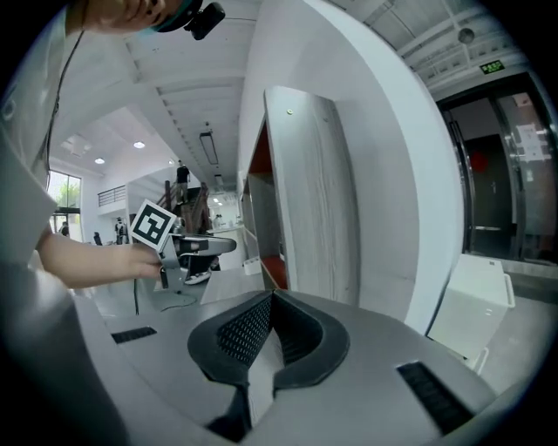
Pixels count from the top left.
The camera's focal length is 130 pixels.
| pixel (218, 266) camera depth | 1.869 m. |
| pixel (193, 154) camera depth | 2.684 m. |
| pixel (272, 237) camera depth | 0.415 m. |
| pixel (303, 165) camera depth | 0.162 m. |
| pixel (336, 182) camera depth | 0.176 m. |
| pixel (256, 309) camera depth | 0.083 m. |
